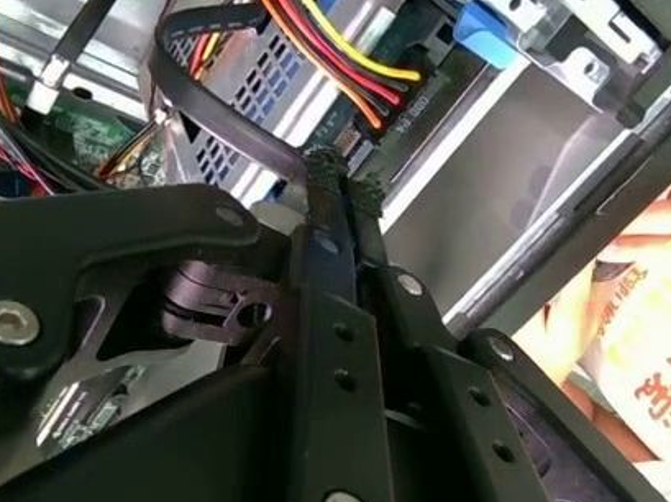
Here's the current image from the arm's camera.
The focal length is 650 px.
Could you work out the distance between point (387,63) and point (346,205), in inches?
2.0 inches
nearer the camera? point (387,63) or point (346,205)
I'd say point (346,205).
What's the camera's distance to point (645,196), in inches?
Depth: 8.0 inches.
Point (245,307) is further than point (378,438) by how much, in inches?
1.4 inches farther.
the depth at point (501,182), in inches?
I'd say 9.5 inches.
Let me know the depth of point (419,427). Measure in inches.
I'd estimate 3.7 inches.
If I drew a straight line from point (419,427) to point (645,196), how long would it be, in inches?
That's roughly 5.6 inches.
